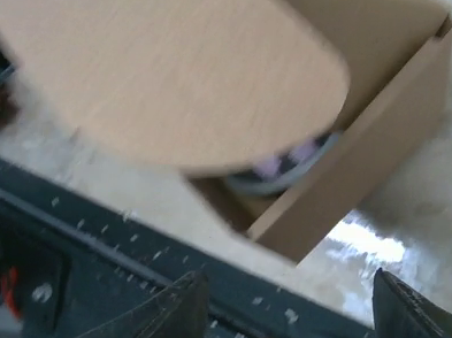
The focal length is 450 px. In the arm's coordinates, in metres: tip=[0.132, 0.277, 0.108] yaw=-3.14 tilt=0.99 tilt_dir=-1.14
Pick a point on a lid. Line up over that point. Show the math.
Lid: at (92, 21)
Going straight down, the gripper lands at: (390, 259)
Gap right in the picture ≈ -0.002 m
Gap up in the picture ≈ 0.061 m
Picture right, in the arm's axes = (cos(yaw), sin(yaw)) = (cos(-3.14), sin(-3.14)) = (-1.000, -0.002)
Picture up, in the arm's axes = (-sin(yaw), cos(yaw)) = (0.002, -1.000)
Move = gap right × picture right + gap up × picture up = -0.002 × (-1.000, -0.002) + 0.061 × (0.002, -1.000) = (0.002, -0.061) m
Target = tip + move = (0.132, 0.277) + (0.002, -0.061) = (0.134, 0.216) m
Distance to move = √(0.002² + (-0.061)²) = 0.061 m
Lined up already (within 0.02 m)? 0.061 ≥ 0.02, so no
